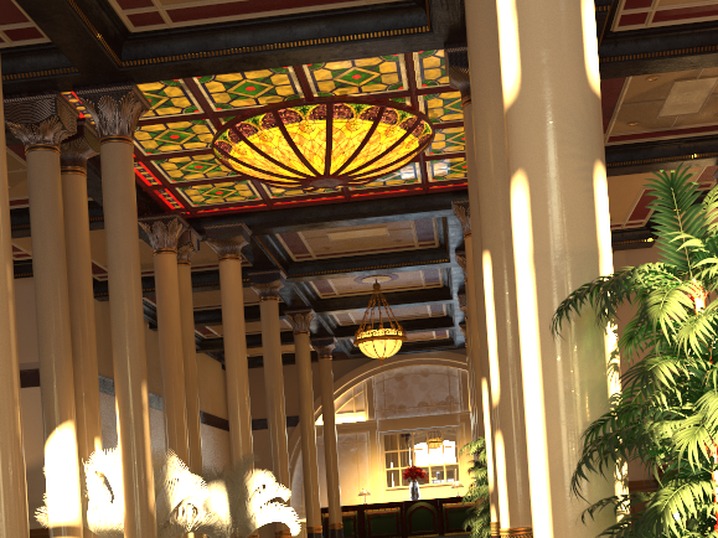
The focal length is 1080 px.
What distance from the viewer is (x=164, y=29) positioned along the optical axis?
11.7 meters

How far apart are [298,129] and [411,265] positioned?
8.10m

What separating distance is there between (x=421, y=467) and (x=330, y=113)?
18052 mm

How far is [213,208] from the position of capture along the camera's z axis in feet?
58.1

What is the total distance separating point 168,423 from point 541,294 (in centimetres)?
1319

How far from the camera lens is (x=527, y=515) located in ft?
24.9

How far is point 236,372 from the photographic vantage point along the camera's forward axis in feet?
56.6

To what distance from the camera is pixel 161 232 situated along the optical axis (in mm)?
16929

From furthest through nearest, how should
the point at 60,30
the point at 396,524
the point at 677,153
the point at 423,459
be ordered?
the point at 423,459, the point at 396,524, the point at 677,153, the point at 60,30

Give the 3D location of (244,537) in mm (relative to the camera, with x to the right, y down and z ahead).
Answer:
(-1738, 4124, 16352)

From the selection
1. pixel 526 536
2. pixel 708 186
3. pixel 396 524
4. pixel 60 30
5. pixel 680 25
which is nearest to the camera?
pixel 526 536

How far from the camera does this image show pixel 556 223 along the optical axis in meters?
3.86

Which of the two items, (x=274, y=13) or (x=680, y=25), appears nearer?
(x=274, y=13)

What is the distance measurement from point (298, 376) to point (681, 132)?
11422 millimetres

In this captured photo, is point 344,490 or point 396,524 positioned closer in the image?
point 396,524

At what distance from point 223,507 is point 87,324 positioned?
4865 millimetres

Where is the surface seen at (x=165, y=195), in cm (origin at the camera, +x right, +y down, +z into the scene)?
(-296, -107, 1701)

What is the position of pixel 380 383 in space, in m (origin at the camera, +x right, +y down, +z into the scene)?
(0.68, 3.51, 33.28)

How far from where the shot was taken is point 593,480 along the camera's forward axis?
12.0 ft

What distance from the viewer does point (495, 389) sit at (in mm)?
7880

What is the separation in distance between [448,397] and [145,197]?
17848 millimetres

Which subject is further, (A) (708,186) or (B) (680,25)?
(A) (708,186)

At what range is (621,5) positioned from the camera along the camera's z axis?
1194 centimetres
